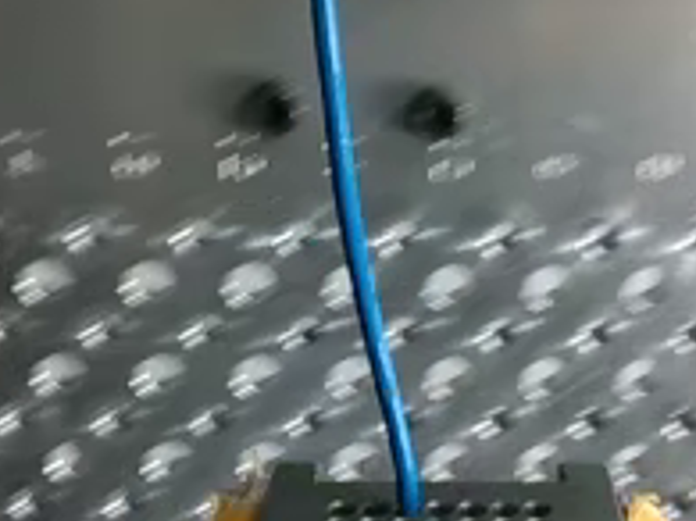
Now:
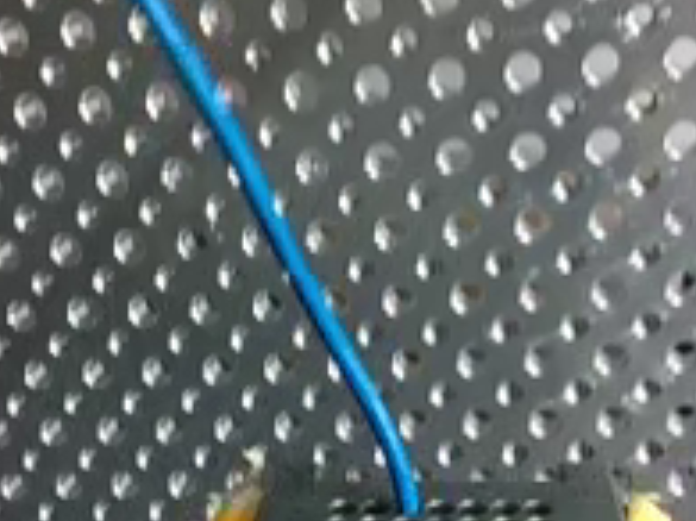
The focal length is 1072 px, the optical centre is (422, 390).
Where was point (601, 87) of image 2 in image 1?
out of view
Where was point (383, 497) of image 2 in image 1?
on the gripper
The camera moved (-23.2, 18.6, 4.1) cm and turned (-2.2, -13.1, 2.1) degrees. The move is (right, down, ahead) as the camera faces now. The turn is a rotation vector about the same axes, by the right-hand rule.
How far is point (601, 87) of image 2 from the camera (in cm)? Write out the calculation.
Match in image 1: out of view, so can't triangulate
Estimated depth ≈ 27.6 cm
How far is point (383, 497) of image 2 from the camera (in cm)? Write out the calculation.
Match in image 1: it moves with the camera, so can't triangulate
Estimated depth ≈ 12.4 cm
